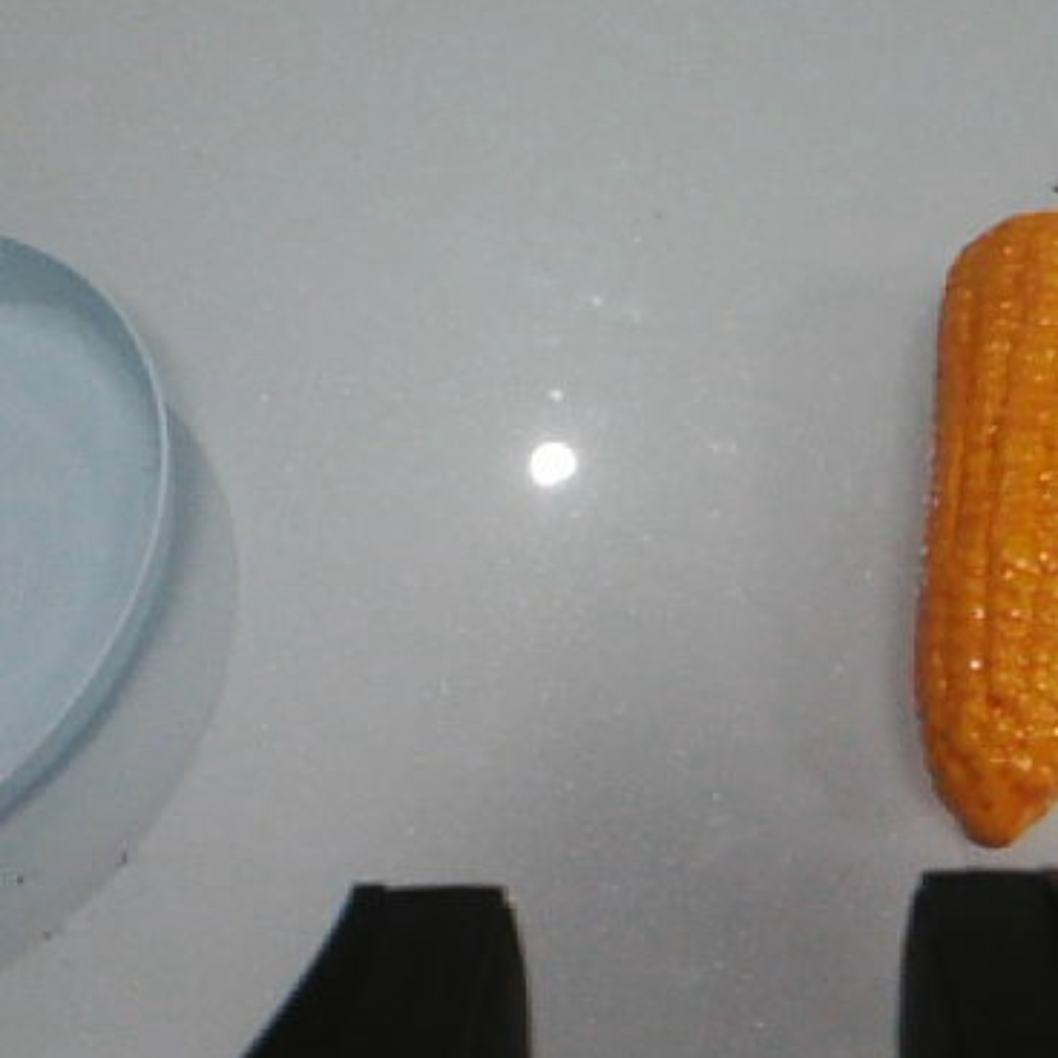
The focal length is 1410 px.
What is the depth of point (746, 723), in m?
0.30
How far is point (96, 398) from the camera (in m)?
0.36
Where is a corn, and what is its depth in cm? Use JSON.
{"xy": [1045, 317], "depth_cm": 28.4}
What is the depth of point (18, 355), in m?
0.37
